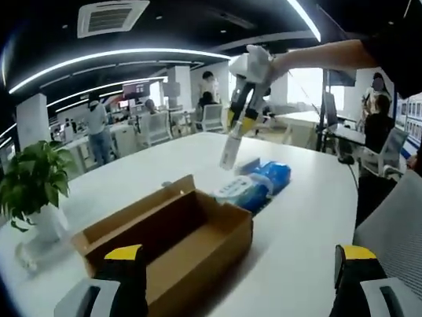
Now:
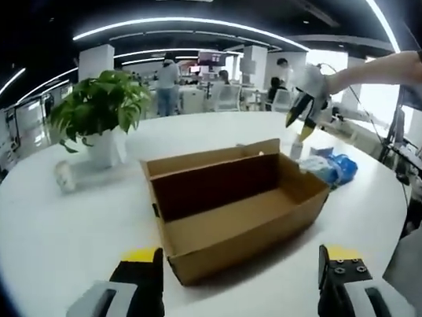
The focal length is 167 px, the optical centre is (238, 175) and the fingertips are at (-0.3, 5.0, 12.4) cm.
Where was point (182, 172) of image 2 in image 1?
[112, 238]
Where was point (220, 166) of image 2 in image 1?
[144, 220]
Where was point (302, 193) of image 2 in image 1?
[229, 224]
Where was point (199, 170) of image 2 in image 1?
[127, 230]
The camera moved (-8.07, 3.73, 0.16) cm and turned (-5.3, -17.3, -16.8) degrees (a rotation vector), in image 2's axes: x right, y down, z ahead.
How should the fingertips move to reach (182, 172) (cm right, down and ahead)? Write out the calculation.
Same point in image 1: (112, 238)
Lens distortion: too large to triangulate
Estimated depth ≈ 27.5 cm
Right of the camera ≈ -9.5 cm
Down from the camera ≈ -0.5 cm
Offset = (right, down, depth) - fingertips = (-9.5, -0.5, 27.5) - (-0.3, 5.0, 12.4) = (-9.2, -5.5, 15.1) cm
If I closed now, would that point be between the fingertips? no
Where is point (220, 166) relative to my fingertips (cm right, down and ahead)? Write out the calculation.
Same point in image 1: (144, 220)
Lens distortion: too large to triangulate
Estimated depth ≈ 31.1 cm
Right of the camera = (x - centre x) × depth / focal length = (220 - 238) × 31.1 / 167 = -3.4 cm
Down from the camera = (y - centre y) × depth / focal length = (166 - 175) × 31.1 / 167 = -1.7 cm
Offset = (right, down, depth) - fingertips = (-3.4, -1.7, 31.1) - (-0.3, 5.0, 12.4) = (-3.1, -6.7, 18.7) cm
If I closed now, would that point be between the fingertips? no
